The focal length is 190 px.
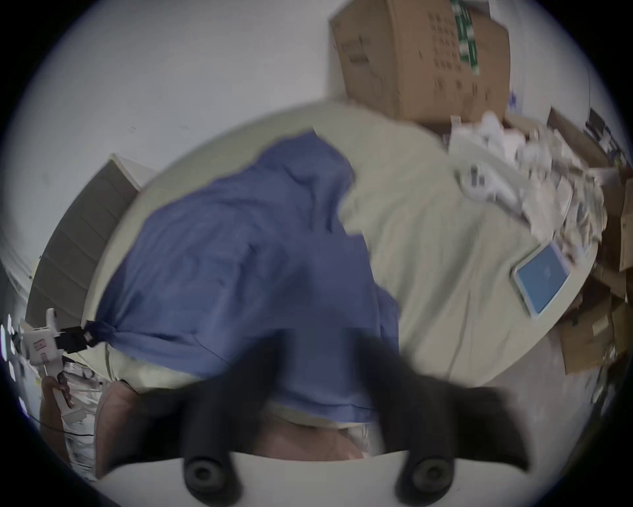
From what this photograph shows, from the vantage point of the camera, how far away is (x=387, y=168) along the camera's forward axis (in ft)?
0.994

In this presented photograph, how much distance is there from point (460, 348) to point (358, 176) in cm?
29.2

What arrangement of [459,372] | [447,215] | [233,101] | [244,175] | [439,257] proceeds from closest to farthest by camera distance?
[459,372] → [439,257] → [447,215] → [244,175] → [233,101]

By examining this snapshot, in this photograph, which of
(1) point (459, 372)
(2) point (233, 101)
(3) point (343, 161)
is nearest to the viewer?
(1) point (459, 372)

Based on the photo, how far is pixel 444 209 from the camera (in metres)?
0.231

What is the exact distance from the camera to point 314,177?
30.5 cm

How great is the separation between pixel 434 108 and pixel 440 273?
1.819 feet

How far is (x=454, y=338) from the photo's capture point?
0.141 metres

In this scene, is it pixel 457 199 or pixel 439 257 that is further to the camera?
pixel 457 199

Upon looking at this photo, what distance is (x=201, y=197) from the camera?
37.3 cm

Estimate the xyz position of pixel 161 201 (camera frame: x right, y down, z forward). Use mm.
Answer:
(-538, -182, 487)

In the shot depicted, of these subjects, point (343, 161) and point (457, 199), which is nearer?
point (457, 199)

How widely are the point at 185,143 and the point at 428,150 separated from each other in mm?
1234

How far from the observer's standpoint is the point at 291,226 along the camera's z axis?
259mm

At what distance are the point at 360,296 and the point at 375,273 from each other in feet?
0.112

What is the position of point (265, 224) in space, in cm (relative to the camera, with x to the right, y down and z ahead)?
(-7.5, -4.3, 26.7)

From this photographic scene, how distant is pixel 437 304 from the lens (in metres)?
0.166

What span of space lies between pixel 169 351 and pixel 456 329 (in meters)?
0.357

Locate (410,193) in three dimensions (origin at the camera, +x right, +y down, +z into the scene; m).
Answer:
(0.146, -0.093, 0.258)

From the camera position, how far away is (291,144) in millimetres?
402

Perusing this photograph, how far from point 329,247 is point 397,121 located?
1.613 feet

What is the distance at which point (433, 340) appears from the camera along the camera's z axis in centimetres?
14.8

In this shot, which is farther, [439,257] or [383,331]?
[439,257]
